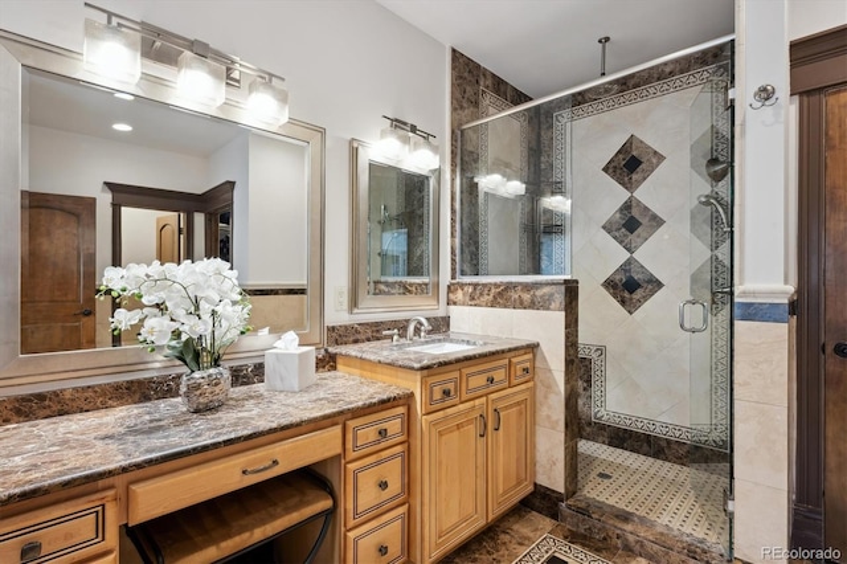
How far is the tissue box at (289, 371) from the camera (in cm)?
164.6
